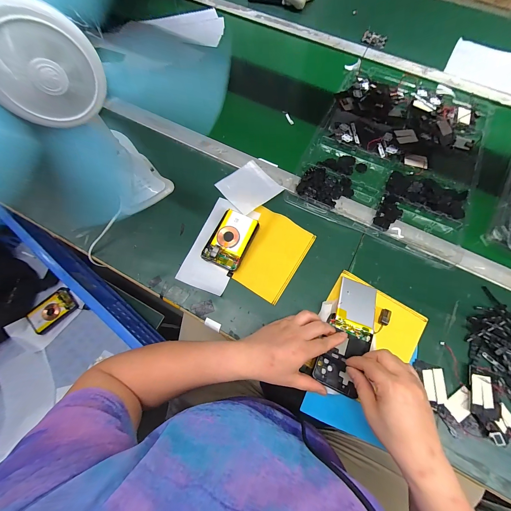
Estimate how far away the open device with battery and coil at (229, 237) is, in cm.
43.0
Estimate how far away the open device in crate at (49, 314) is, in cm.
59.5
